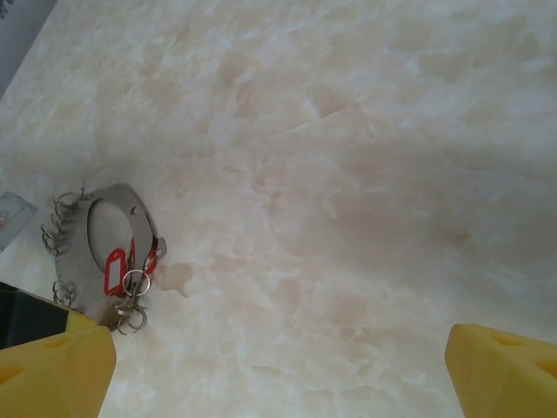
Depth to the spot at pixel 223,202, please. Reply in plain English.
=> Along the camera's viewing axis, the spot at pixel 223,202 is 29.7 centimetres out.
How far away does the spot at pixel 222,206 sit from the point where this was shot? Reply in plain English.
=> The spot at pixel 222,206 has a depth from the camera of 29.5 centimetres.
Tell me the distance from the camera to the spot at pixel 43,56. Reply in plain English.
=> The depth of the spot at pixel 43,56 is 56.8 centimetres.
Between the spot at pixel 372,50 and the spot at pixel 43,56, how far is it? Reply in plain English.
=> The vector from the spot at pixel 43,56 to the spot at pixel 372,50 has a length of 56.5 centimetres.
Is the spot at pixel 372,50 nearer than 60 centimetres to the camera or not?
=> yes
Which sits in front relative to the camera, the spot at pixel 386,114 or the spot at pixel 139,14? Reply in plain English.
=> Measured from the camera, the closer of the spot at pixel 386,114 and the spot at pixel 139,14 is the spot at pixel 386,114.
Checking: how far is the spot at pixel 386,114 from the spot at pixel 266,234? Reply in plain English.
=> The actual distance between the spot at pixel 386,114 and the spot at pixel 266,234 is close to 13.0 centimetres.
